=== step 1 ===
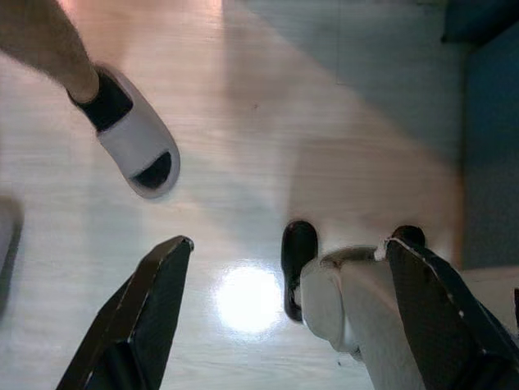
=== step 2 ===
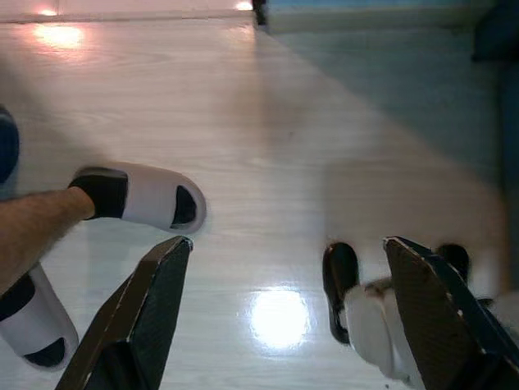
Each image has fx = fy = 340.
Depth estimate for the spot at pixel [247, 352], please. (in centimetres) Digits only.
64.2
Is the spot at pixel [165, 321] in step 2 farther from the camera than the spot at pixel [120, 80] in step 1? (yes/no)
No.
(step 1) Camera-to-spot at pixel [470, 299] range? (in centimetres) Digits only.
7.5
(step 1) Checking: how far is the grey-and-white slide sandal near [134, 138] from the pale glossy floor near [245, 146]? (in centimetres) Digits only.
19.6
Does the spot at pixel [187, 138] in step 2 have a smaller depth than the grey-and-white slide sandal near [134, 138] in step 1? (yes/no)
No.
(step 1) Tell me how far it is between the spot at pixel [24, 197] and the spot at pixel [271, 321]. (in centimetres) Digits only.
51.4
